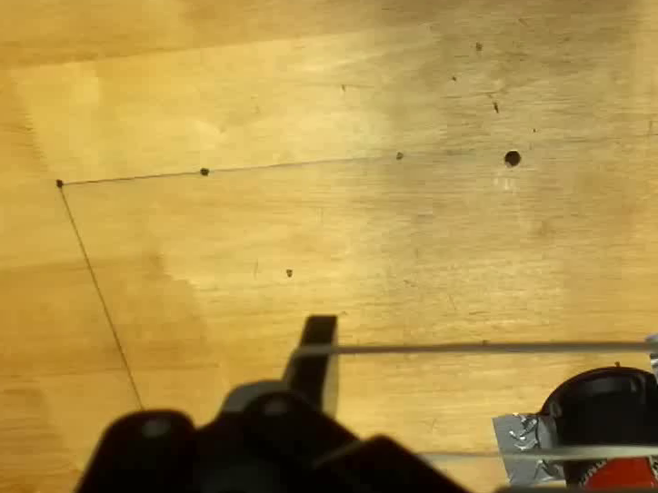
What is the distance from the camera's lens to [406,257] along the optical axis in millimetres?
445

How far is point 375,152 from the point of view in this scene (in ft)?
1.360

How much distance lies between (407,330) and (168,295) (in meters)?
0.174

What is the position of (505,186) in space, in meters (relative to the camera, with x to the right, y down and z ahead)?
(0.111, -0.038, 0.408)

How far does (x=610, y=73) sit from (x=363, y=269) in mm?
199

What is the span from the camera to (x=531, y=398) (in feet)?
1.562

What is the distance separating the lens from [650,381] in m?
0.441

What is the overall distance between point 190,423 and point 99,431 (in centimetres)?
50.3

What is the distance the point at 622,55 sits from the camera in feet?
1.178

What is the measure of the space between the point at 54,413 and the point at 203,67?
0.327m

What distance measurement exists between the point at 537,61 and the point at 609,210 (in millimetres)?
105

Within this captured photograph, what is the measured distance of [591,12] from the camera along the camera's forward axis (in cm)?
35.2

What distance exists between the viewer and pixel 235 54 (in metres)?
0.404

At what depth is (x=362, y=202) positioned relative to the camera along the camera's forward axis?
0.433 m

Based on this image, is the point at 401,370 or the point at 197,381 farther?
the point at 197,381

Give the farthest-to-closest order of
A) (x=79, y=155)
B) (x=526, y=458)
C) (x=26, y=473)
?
1. (x=26, y=473)
2. (x=526, y=458)
3. (x=79, y=155)

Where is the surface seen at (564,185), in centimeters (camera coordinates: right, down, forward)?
(14.6, -3.8, 40.1)

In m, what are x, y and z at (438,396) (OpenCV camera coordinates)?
(0.082, 0.112, 0.490)

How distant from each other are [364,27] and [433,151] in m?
0.083

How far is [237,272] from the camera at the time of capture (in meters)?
0.475

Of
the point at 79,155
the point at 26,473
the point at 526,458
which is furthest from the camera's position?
the point at 26,473

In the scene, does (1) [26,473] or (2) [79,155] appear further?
(1) [26,473]
